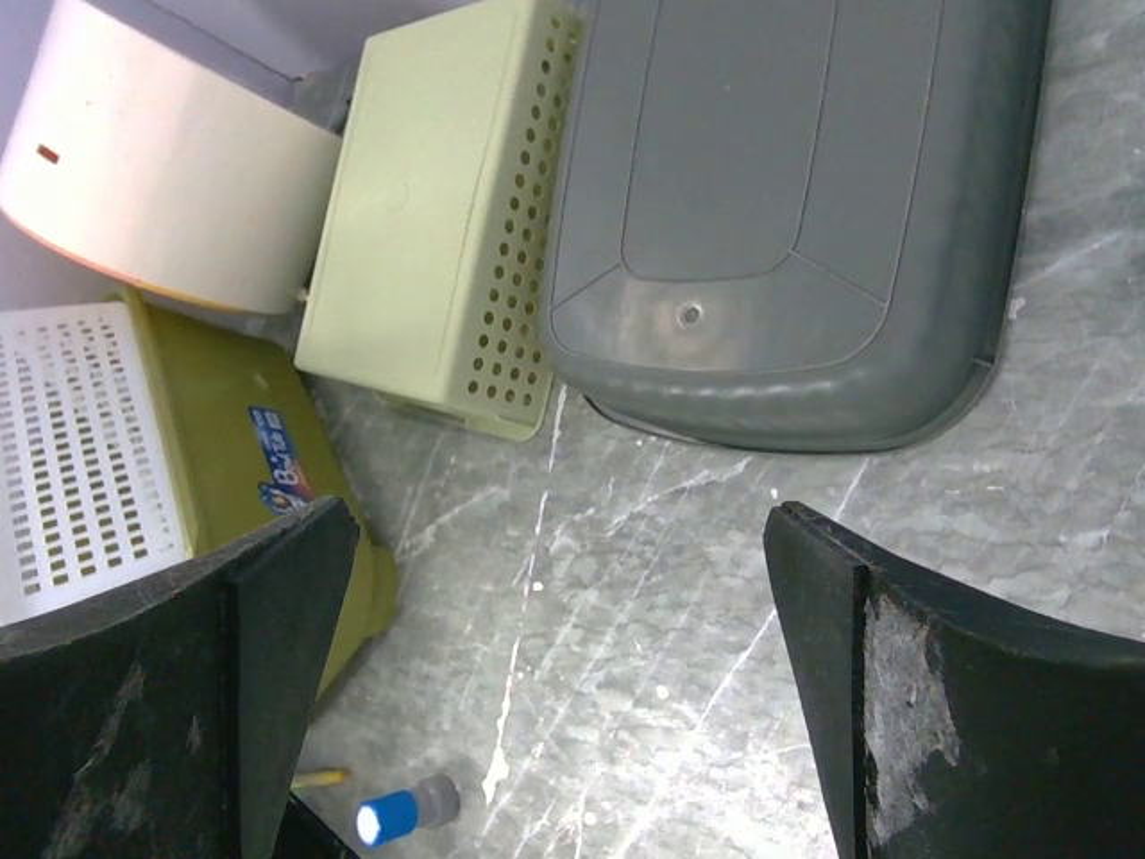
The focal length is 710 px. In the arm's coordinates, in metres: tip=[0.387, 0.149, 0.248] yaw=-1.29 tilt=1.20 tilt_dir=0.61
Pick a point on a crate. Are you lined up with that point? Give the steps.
Crate: pixel (423, 308)
Going straight down, the gripper lands at: (906, 536)
Offset right in the image ≈ -0.257 m
Offset up in the image ≈ 0.148 m
Image right, in the arm's axes = (cos(yaw), sin(yaw)) = (cos(-1.29), sin(-1.29)) = (0.277, -0.961)
Image up, in the arm's axes = (-sin(yaw), cos(yaw)) = (0.961, 0.277)
Move = offset right × image right + offset up × image up = -0.257 × (0.277, -0.961) + 0.148 × (0.961, 0.277) = (0.071, 0.288) m
New position = tip + move = (0.387, 0.149) + (0.071, 0.288) = (0.458, 0.437) m
Distance to move = √(0.071² + 0.288²) = 0.297 m
Lined up (within 0.02 m)? 0.297 ≥ 0.02, so no
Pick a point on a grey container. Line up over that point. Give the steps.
Grey container: pixel (793, 178)
Going straight down, the gripper lands at: (906, 536)
Offset right in the image ≈ -0.017 m
Offset up in the image ≈ 0.161 m
Image right, in the arm's axes = (cos(yaw), sin(yaw)) = (cos(-1.29), sin(-1.29)) = (0.277, -0.961)
Image up, in the arm's axes = (-sin(yaw), cos(yaw)) = (0.961, 0.277)
Move = offset right × image right + offset up × image up = -0.017 × (0.277, -0.961) + 0.161 × (0.961, 0.277) = (0.150, 0.061) m
New position = tip + move = (0.387, 0.149) + (0.150, 0.061) = (0.537, 0.210) m
Distance to move = √(0.150² + 0.061²) = 0.162 m
Lined up before moving (within 0.02 m)? 0.162 ≥ 0.02, so no
